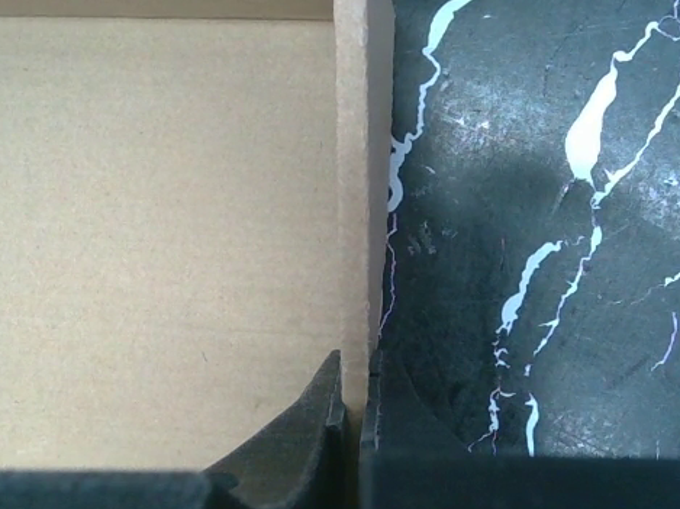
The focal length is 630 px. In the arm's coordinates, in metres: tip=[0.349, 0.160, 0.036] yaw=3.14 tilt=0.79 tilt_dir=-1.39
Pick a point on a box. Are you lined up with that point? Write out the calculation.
Box: at (84, 109)
Where the gripper would land, going straight down: (377, 350)
Offset right in the picture ≈ -0.077 m
Offset up in the picture ≈ 0.065 m
Picture right, in the arm's axes = (cos(yaw), sin(yaw)) = (cos(3.14), sin(3.14)) = (-1.000, 0.002)
Picture up, in the arm's axes = (-sin(yaw), cos(yaw)) = (-0.002, -1.000)
Move = offset right × picture right + offset up × picture up = -0.077 × (-1.000, 0.002) + 0.065 × (-0.002, -1.000) = (0.077, -0.065) m
Target = tip + move = (0.349, 0.160) + (0.077, -0.065) = (0.426, 0.095) m
Length of the move = √(0.077² + (-0.065)²) = 0.101 m
Lined up (within 0.02 m)? 0.101 ≥ 0.02, so no
